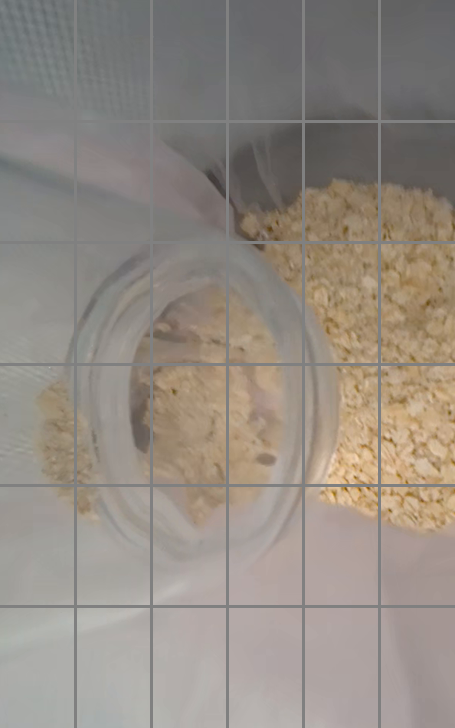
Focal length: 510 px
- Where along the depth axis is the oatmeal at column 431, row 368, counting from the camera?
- approx. 22.6 centimetres
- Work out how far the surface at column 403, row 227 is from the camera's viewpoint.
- approx. 24.5 centimetres
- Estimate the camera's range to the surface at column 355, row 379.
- approx. 23.3 centimetres
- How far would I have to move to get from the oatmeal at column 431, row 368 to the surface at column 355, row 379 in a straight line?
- approx. 3.1 centimetres
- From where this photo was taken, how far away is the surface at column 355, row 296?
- approx. 23.9 centimetres
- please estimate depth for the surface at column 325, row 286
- approx. 24.1 centimetres
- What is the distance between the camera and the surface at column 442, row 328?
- approx. 22.6 centimetres
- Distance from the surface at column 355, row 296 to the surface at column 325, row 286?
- approx. 1.4 centimetres
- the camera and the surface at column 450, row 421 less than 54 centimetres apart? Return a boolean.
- true
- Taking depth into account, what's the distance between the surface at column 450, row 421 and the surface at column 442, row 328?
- approx. 4.1 centimetres
